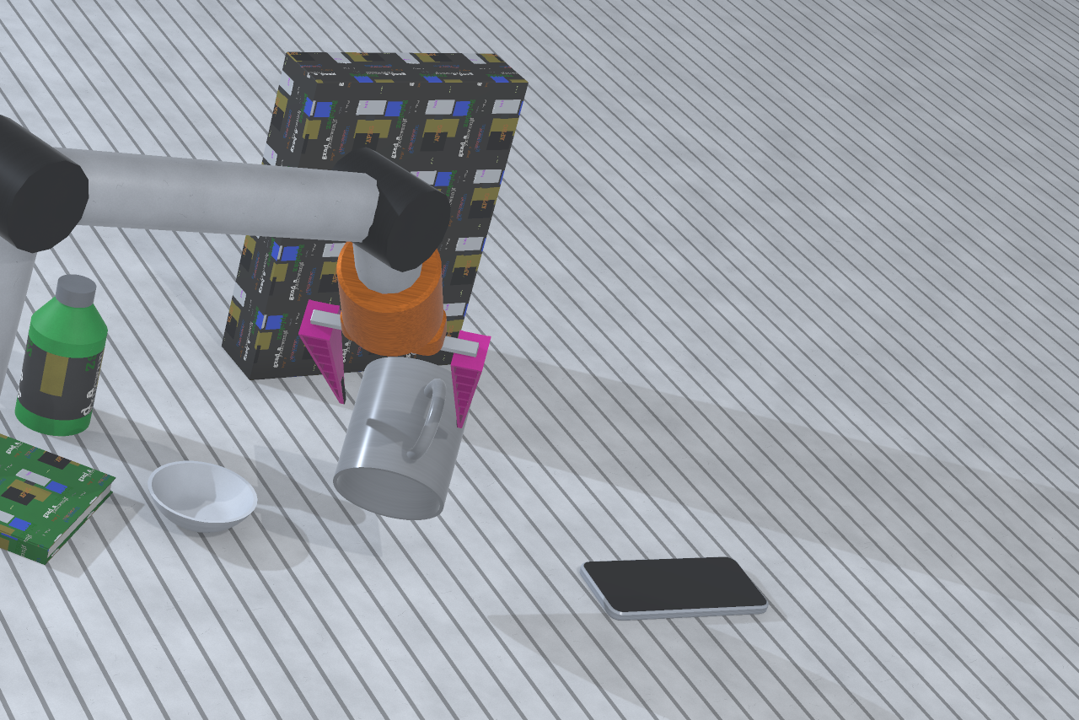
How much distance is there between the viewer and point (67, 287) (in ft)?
6.210

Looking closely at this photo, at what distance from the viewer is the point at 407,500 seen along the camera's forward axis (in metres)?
1.859

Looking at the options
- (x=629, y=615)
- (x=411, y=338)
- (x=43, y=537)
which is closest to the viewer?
(x=411, y=338)

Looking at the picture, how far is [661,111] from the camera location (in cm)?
287.5

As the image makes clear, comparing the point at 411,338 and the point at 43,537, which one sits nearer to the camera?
the point at 411,338

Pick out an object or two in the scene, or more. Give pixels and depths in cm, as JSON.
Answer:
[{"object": "phone", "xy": [673, 588], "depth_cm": 195.3}, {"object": "bowl", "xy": [201, 496], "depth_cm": 190.2}]

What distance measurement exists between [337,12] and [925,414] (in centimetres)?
93.4

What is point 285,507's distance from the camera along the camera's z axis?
192.6 cm

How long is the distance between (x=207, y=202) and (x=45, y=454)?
0.509 meters

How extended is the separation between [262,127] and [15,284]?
117.9 centimetres

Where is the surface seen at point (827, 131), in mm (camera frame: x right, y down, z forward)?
(348, -276, 2956)

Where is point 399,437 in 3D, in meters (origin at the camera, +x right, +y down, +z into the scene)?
(-0.102, 0.057, 1.794)

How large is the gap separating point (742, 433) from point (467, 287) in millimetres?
289

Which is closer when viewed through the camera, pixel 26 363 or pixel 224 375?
pixel 26 363

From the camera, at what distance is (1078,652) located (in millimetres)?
2041

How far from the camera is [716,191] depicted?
2707mm

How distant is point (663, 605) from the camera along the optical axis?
6.320 feet

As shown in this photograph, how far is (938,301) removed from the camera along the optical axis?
2599 mm
